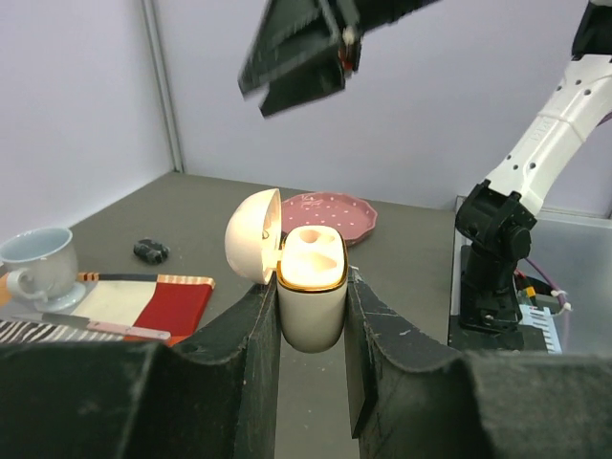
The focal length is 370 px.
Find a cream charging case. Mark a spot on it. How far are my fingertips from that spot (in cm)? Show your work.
Where the fingertips would meet: pixel (313, 278), depth ≈ 14.9 cm
Cream charging case: pixel (309, 262), depth ≈ 12.3 cm
Ahead = object depth - fingertip depth = 12.3 - 14.9 = -2.6 cm
Right of the fingertips ≈ -0.1 cm
Down from the fingertips ≈ -0.9 cm
Straight-line distance = √(ahead² + right² + down²) = √((-2.6)² + (-0.1)² + (-0.9)²) = 2.8 cm
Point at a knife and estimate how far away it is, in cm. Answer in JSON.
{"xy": [79, 322], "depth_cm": 49.2}
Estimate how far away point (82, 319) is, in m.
0.50
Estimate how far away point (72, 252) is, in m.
0.51
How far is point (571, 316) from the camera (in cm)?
50.1
